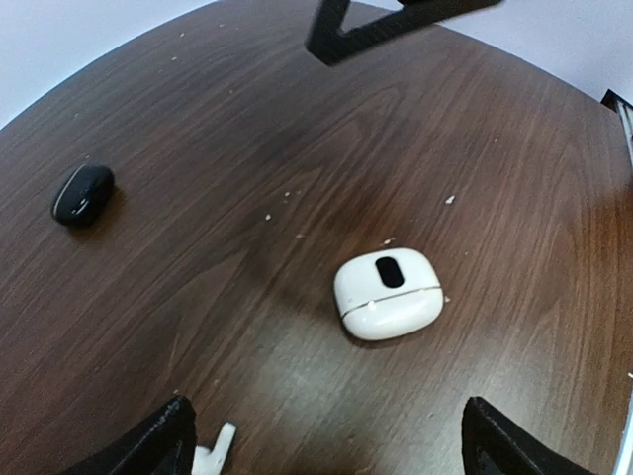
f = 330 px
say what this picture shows A gripper's view of a dark wood table with a closed white earbud case, a small black object and part of a white earbud on it.
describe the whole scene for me A dark brown wood-grain tabletop fills most of the view, with small light specks scattered over it. A white case with a black oval on it sits right of centre, a small black rounded object is at the upper left, and a white stemmed item is partly visible at the bottom. Black gripper fingers show at the bottom edge, and another black part pokes in from the top.
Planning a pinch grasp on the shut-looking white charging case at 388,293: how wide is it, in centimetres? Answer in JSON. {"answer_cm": 5.4}
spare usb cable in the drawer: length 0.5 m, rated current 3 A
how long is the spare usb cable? The spare USB cable is 0.5 m long.
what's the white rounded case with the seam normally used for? It looks like an earbud case, normally used to store and charge wireless earbuds.
